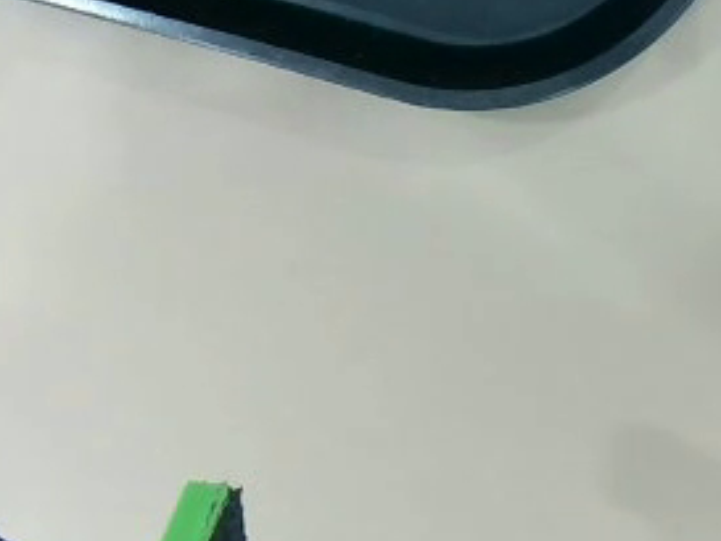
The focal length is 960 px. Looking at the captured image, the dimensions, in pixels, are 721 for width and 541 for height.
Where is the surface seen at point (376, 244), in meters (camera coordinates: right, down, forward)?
(0.004, -0.006, 0.227)

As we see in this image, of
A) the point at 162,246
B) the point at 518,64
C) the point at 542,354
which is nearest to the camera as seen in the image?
the point at 518,64

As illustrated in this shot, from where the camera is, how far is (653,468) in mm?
219

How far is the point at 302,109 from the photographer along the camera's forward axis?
22.6cm

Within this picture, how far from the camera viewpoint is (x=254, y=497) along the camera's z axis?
250 mm

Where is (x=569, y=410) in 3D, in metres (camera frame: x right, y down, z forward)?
(0.049, 0.034, 0.222)

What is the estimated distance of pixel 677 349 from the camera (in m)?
0.212

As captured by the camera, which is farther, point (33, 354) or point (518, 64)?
point (33, 354)

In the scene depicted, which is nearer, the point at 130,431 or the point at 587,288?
the point at 587,288

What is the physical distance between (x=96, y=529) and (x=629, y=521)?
151 millimetres

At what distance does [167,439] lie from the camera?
0.254 metres

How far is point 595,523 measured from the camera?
226 millimetres

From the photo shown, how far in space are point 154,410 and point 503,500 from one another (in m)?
0.095

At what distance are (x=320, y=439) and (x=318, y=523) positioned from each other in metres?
0.024

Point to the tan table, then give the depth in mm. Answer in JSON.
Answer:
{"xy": [463, 323], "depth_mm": 225}

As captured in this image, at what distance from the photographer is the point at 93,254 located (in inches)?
9.83

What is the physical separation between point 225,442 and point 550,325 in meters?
0.091

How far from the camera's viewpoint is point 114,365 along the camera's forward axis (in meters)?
0.254
